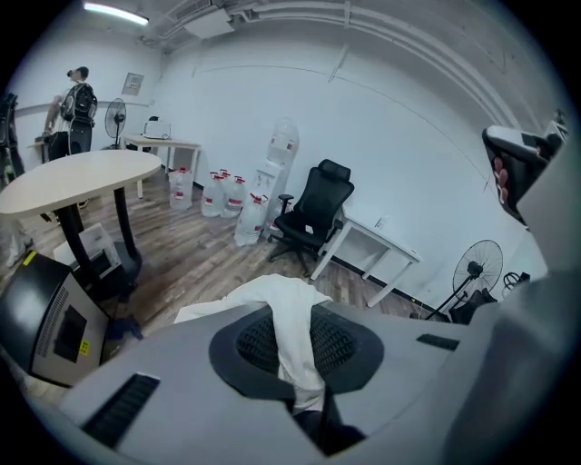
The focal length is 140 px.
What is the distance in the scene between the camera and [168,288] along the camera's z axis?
81.4 centimetres

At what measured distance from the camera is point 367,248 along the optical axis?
67.34 inches

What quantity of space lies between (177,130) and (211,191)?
2329 millimetres

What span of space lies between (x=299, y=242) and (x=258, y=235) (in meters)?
0.583

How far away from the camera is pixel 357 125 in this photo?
133.1 cm

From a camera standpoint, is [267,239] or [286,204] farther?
[267,239]

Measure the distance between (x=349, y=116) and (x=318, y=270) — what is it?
1.866 meters

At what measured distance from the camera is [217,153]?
6.638 ft

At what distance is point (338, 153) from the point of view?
150.8cm

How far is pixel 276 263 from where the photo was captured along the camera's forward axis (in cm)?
150.4

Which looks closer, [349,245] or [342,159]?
[342,159]

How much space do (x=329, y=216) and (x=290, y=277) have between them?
0.819 metres

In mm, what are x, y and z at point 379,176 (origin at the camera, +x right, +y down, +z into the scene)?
(1076, -626, 1429)

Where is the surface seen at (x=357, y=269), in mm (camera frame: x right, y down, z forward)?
(981, 599, 1837)

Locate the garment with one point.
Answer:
(288, 313)

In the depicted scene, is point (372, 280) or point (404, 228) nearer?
point (404, 228)

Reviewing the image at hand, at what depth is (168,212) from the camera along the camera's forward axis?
1483mm

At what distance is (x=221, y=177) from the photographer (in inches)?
63.44
